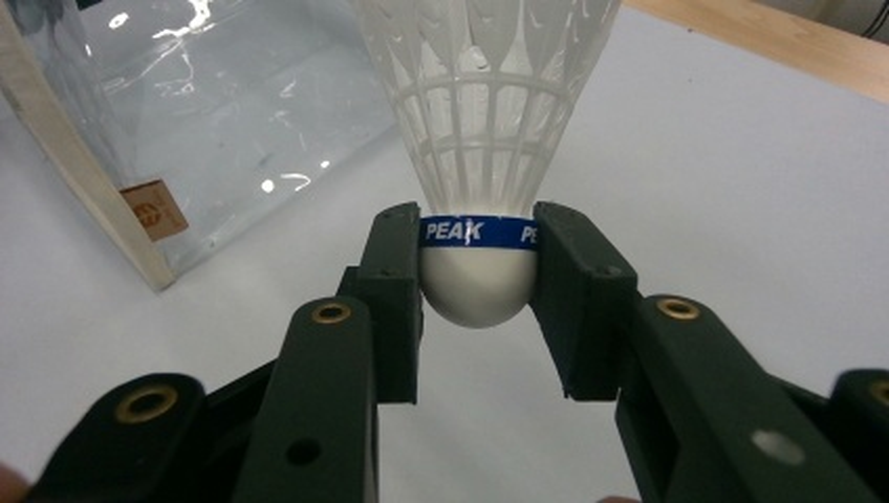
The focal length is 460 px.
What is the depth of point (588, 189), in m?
0.26
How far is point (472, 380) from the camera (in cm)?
20.2
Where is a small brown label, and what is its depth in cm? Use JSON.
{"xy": [149, 198], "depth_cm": 20.3}
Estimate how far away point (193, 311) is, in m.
0.23
